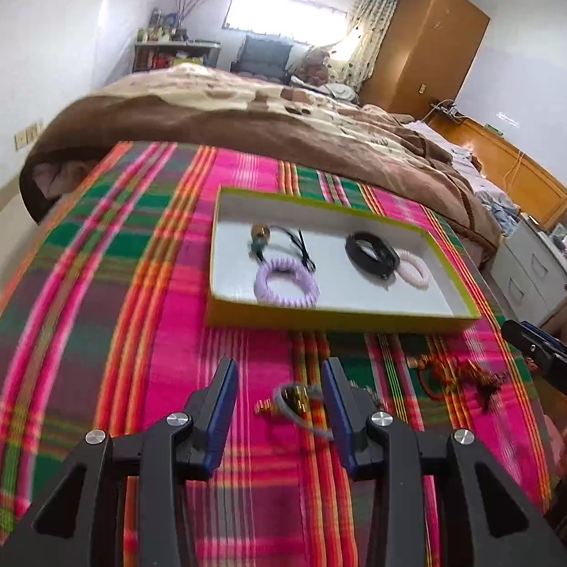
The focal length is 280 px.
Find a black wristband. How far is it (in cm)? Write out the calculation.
Location: (382, 266)
Opposite edges: (347, 238), (395, 270)
Size in pixels = sqrt((395 - 347)^2 + (270 - 238)^2) = 58 px
Actual size: about 6.2 cm
Depth = focal length * actual size / size in pixels = 280 * 6.2 / 58 = 29.9 cm
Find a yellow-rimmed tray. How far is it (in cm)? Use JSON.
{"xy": [355, 301], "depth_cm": 25.4}
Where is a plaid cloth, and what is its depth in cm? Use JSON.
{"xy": [98, 336], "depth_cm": 16.3}
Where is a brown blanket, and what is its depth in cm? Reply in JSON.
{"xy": [189, 103], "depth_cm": 67.0}
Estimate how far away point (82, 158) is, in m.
0.544
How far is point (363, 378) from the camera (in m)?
0.204
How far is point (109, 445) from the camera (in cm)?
6.2
